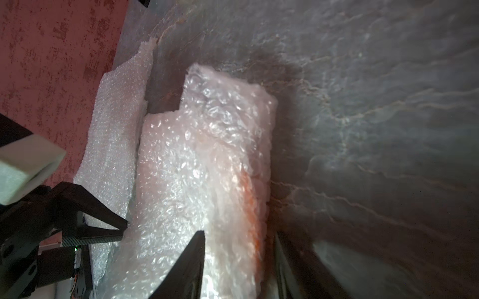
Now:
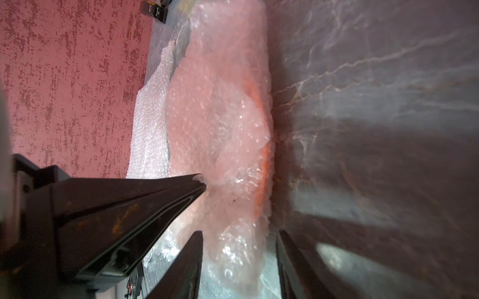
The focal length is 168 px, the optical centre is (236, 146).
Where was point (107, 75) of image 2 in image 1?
[64, 44]
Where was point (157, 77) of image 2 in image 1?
[131, 70]
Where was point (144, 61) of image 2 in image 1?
[115, 35]
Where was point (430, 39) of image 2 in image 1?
[427, 228]
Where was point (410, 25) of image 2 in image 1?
[411, 201]
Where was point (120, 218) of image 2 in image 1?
moved
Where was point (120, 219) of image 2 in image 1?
moved
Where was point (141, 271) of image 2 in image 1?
[90, 284]
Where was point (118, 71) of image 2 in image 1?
[80, 41]
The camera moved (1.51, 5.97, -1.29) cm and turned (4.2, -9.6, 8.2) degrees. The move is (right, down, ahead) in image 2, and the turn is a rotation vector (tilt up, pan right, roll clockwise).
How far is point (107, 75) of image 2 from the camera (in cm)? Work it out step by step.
Match in image 1: (64, 44)
Lens distortion: small, but non-square pixels can throw off triangulation
Depth by eye ≈ 56.1 cm
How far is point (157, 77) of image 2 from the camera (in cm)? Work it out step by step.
Match in image 1: (131, 70)
Lens distortion: small, but non-square pixels can throw off triangulation
Depth by eye ≈ 37.9 cm
